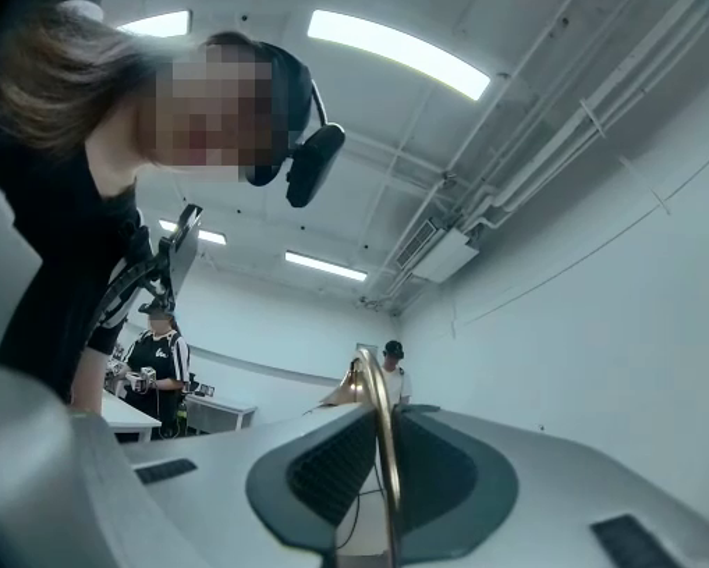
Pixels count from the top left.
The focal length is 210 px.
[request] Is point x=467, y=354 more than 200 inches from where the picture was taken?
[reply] No.
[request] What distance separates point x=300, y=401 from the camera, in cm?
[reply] 333.7 centimeters.
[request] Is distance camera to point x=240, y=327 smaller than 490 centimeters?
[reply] Yes.
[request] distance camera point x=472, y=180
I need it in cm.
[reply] 219.7 centimeters.
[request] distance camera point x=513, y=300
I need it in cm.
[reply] 177.5 centimeters.
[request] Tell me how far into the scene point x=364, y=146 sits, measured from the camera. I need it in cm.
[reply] 214.5 centimeters.
